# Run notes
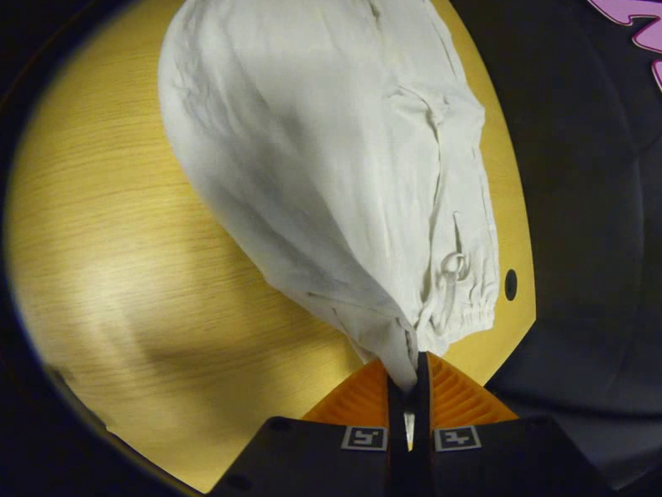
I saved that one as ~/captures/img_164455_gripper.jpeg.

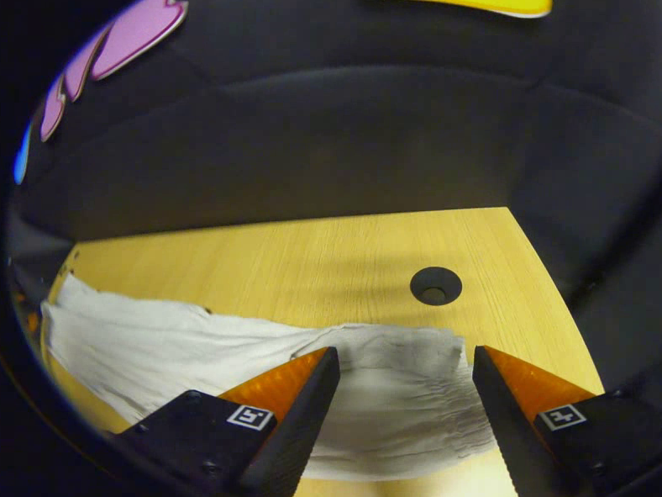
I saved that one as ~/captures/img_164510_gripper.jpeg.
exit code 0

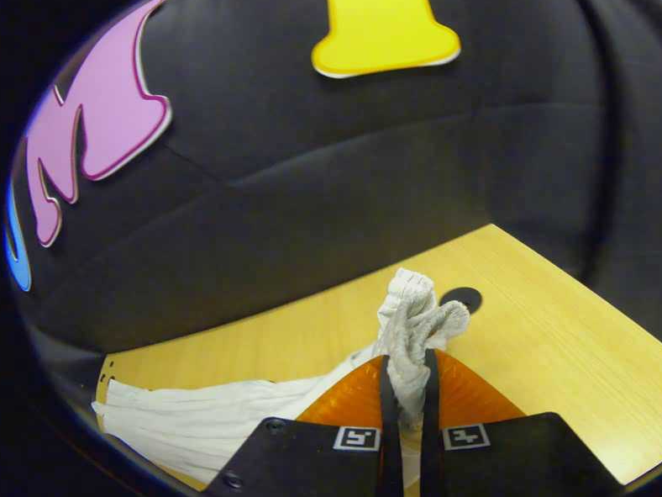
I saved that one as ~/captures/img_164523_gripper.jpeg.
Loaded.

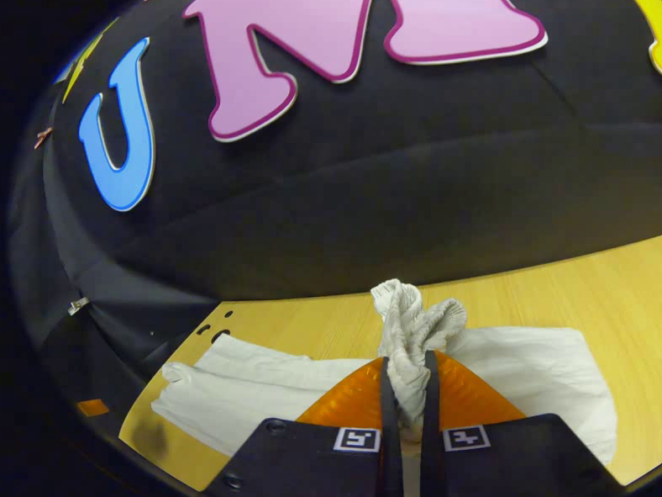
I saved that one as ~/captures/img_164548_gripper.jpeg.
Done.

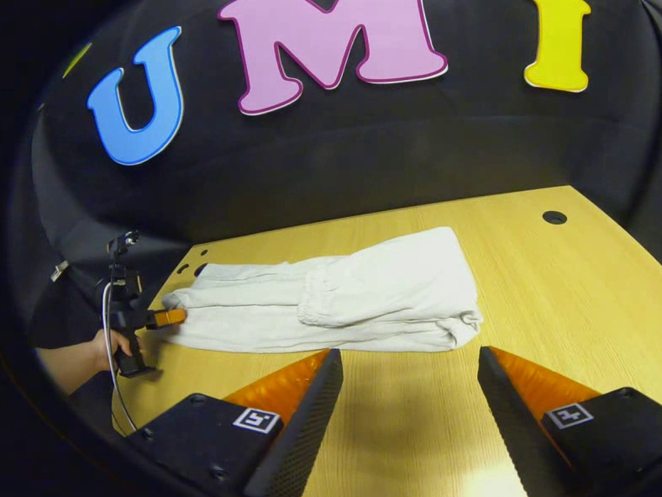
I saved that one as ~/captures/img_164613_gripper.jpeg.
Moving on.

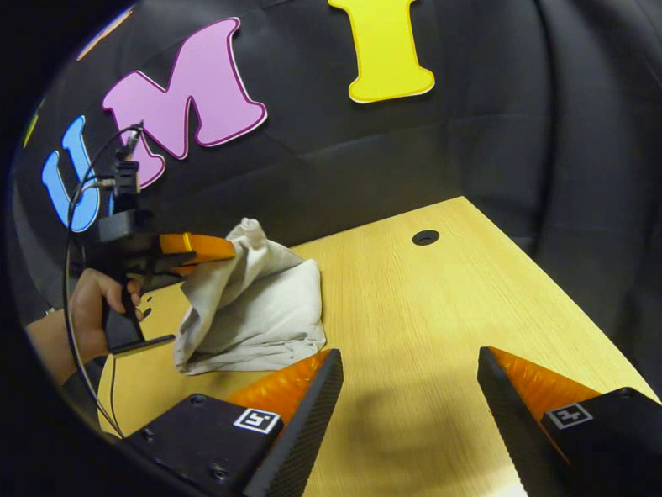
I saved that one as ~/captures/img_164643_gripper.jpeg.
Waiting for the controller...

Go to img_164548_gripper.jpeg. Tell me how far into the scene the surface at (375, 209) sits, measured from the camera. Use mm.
Roughly 322mm

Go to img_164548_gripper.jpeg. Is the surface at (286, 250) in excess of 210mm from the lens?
Yep

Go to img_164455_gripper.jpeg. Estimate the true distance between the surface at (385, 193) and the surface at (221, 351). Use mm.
Roughly 171mm

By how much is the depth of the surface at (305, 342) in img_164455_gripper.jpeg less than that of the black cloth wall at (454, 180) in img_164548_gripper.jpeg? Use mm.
95mm

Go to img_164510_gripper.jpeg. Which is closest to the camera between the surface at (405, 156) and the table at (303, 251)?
The surface at (405, 156)

